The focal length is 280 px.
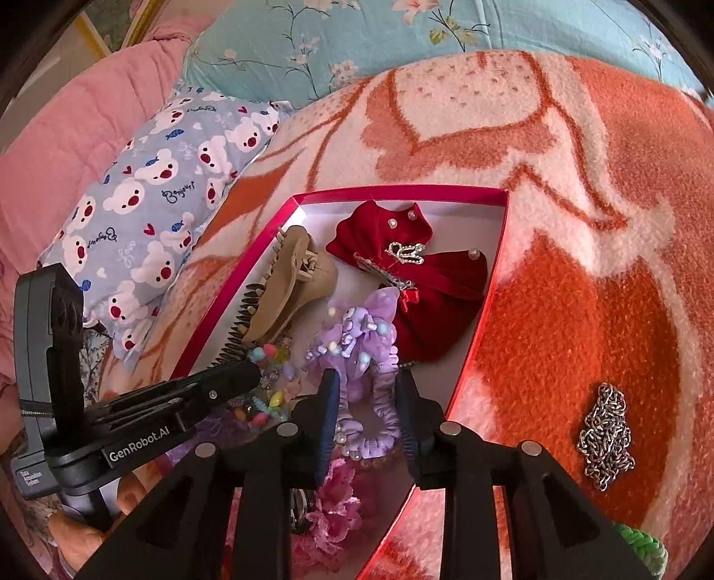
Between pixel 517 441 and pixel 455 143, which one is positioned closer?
pixel 517 441

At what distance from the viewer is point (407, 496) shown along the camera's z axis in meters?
0.088

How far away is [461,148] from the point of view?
0.225 meters

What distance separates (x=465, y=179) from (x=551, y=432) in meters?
0.204

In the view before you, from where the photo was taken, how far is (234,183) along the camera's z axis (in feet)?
1.435

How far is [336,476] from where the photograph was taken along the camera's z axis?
0.112 m

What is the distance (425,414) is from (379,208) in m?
0.151

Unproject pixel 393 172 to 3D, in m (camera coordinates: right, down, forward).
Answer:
(0.031, -0.132, 0.248)

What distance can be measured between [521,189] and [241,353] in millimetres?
259

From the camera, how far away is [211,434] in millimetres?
153

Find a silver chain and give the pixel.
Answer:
(607, 428)

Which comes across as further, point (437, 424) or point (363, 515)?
point (363, 515)

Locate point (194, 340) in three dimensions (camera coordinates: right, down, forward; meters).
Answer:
(-0.149, 0.030, 0.212)

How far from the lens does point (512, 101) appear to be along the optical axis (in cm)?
21.3

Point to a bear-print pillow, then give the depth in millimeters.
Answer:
(147, 214), 300 millimeters

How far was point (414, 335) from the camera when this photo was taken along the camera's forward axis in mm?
146

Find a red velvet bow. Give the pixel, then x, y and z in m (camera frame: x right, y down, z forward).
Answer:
(415, 277), at (0.031, -0.017, 0.155)

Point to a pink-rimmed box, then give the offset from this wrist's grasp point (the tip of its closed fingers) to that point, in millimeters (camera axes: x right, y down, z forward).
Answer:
[487,308], offset (59, -36, -6)

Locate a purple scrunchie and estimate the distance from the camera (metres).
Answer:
[357, 353], 0.122 metres

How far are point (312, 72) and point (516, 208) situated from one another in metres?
0.423

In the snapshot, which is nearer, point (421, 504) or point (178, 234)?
point (421, 504)

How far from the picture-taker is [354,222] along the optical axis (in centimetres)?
19.8

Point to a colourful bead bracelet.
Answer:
(268, 393)
